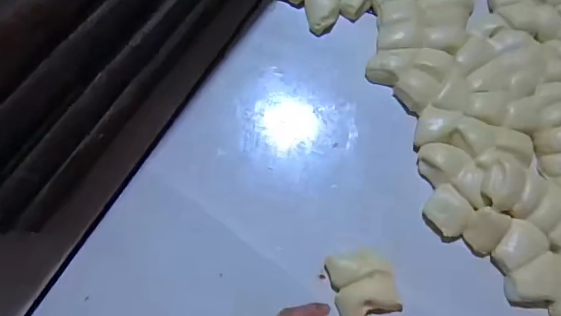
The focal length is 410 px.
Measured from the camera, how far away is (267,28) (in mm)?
470

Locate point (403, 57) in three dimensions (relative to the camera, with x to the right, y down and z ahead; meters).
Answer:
(0.136, -0.111, 0.446)

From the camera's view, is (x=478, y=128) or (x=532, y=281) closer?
(x=532, y=281)

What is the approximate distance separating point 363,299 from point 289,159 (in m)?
0.15

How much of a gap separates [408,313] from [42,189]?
366mm

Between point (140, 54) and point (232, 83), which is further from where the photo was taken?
point (232, 83)

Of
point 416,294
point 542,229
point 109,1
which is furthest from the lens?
point 416,294

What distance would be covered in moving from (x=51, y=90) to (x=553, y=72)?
1.576ft

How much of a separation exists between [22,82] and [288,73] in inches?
9.64

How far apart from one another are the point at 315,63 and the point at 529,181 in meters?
0.25

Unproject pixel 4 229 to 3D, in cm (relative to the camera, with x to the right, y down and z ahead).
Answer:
(-23.1, 6.0, 36.7)

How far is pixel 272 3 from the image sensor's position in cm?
48.7

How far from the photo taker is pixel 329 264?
38.8 centimetres

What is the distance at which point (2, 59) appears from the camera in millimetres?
289

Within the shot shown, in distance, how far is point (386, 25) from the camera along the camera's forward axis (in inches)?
18.38

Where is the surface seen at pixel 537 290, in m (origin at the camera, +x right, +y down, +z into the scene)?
(0.233, 0.119, 0.367)

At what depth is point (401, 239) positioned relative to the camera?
43.0cm

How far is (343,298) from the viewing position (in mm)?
373

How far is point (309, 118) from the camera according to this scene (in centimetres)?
44.1

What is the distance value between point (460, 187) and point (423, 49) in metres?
0.16

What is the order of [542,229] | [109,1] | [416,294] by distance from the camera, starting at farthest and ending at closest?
[416,294] > [542,229] > [109,1]

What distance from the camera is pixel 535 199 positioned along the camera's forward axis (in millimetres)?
384

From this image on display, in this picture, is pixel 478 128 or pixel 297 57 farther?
pixel 297 57
